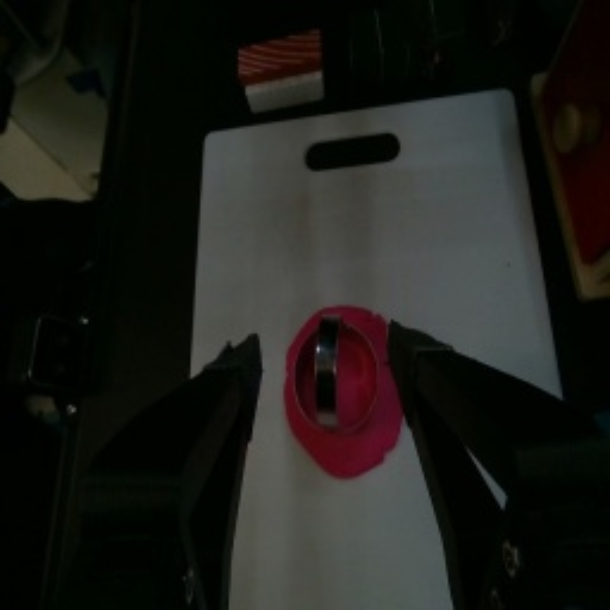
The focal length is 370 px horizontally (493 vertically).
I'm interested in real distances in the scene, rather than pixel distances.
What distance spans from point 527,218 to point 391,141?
0.395ft

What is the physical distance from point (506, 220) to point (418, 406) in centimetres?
22.6

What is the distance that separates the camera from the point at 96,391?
0.323 meters

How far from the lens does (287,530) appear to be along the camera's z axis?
0.267m

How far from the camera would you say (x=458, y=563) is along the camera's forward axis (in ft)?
0.324

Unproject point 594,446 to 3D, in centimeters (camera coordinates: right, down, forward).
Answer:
(5.6, 2.0, 7.1)

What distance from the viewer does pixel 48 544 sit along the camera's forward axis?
0.974 feet

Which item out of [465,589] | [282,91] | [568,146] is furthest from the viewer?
[282,91]

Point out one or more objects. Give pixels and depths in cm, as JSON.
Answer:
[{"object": "board", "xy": [360, 239], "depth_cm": 31.3}]

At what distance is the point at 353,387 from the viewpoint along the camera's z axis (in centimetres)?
27.8

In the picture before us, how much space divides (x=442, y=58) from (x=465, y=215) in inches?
4.36

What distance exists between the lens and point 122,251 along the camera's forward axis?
0.355 metres

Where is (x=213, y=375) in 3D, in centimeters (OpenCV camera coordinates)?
(-2.6, 1.5, 10.8)

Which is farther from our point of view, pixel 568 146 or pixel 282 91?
pixel 282 91

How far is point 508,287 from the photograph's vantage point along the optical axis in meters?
0.282

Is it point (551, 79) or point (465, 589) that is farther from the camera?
point (551, 79)

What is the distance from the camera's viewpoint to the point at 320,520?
26.5 cm

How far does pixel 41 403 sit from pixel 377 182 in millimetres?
331
